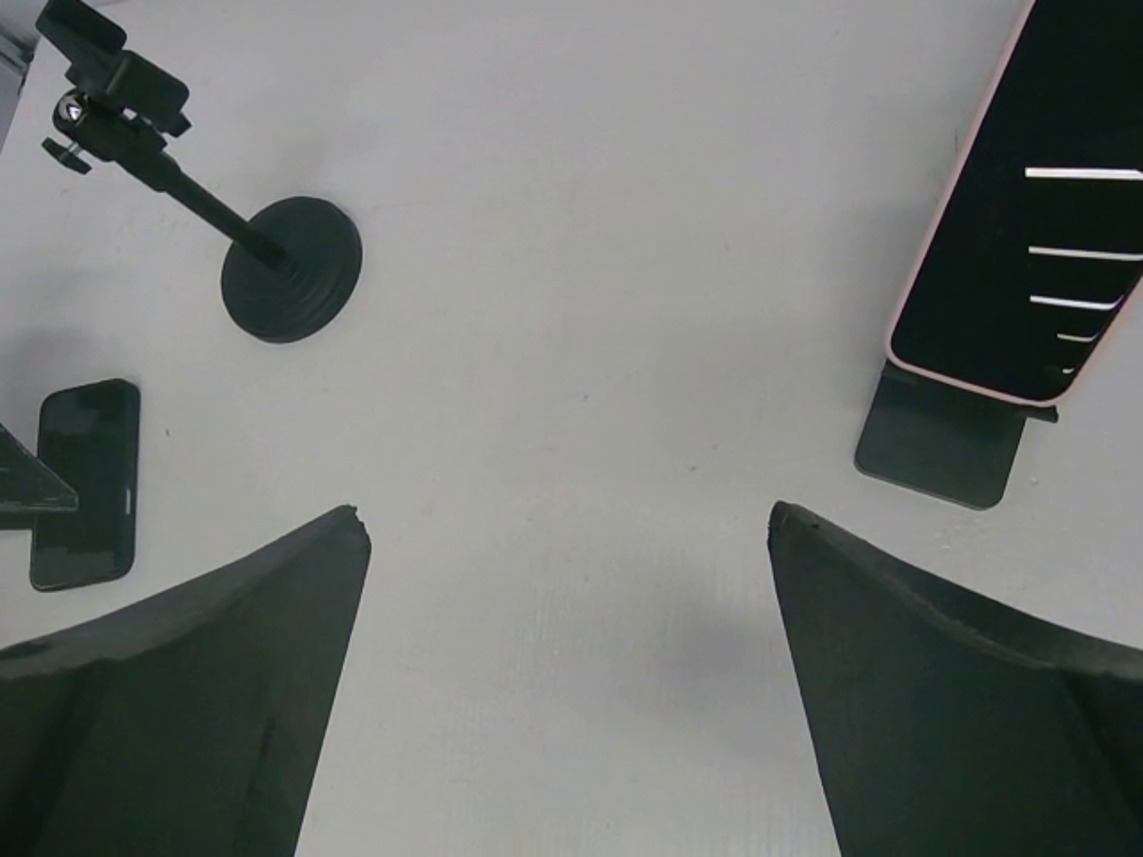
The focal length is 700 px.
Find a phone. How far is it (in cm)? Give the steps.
Position in the image: (90, 424)
Edges: (81, 586), (89, 386)
Size in the image = sqrt((89 - 81)^2 + (586 - 386)^2) = 200 px
Physical size ≈ 15.1 cm
Distance from the camera = focal length * physical size / size in the image = 700 * 15.1 / 200 = 52.9 cm
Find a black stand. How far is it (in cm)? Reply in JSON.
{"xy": [942, 441], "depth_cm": 34.7}
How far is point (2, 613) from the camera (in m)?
0.507
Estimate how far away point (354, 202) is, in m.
0.512
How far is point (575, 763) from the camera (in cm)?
36.2
